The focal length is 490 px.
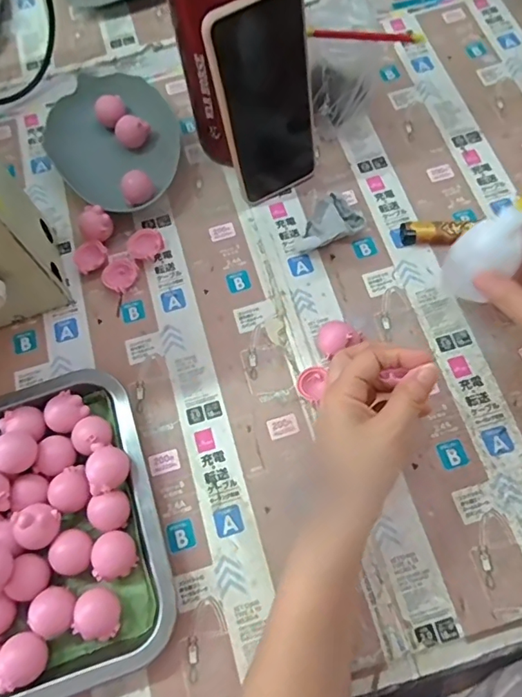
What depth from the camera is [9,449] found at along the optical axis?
0.345m

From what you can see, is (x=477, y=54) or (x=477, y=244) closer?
(x=477, y=244)

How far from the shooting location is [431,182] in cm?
46.2

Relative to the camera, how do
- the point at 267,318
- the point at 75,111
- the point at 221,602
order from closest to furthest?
the point at 221,602, the point at 267,318, the point at 75,111

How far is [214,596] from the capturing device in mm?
345

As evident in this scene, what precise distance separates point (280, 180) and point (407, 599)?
38.0 centimetres

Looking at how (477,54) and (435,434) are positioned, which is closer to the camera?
(435,434)

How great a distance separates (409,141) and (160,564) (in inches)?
16.99

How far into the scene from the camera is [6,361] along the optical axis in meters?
0.419

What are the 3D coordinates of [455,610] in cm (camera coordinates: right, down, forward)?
(13.2, 17.7, 33.4)

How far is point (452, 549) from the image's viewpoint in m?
0.348

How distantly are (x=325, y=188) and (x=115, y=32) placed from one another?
0.320 meters

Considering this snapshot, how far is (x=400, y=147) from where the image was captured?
476 mm

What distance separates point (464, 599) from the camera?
33.6cm

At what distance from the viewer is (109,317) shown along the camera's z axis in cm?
43.0

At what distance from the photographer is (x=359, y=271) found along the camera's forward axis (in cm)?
43.4

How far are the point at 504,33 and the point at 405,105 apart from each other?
142 mm

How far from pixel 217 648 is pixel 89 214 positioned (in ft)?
1.180

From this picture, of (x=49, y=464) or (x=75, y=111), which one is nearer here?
(x=49, y=464)

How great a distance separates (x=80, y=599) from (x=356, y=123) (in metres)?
0.475

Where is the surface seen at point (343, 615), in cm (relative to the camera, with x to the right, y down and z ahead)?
(5.1, 16.5, 30.5)

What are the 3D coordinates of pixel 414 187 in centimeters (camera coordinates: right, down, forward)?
(14.3, -15.0, 46.0)

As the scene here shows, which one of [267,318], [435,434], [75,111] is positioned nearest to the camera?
[435,434]
